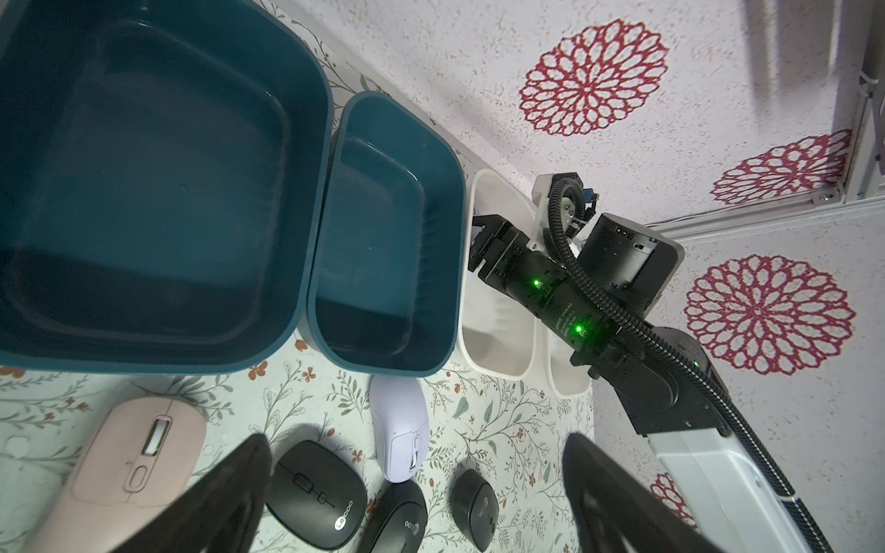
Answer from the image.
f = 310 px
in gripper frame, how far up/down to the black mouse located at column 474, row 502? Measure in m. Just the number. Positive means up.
-0.301
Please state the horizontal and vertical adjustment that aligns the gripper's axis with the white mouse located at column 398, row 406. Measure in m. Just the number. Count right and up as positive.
(-0.023, -0.161)
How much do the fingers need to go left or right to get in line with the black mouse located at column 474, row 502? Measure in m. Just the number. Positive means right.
0.064
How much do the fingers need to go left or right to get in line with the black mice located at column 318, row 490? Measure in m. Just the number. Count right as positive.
-0.083
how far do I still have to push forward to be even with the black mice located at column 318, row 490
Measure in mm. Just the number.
87
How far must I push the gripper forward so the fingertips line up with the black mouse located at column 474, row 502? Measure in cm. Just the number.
14.9
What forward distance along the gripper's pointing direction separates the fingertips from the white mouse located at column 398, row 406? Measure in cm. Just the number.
15.7
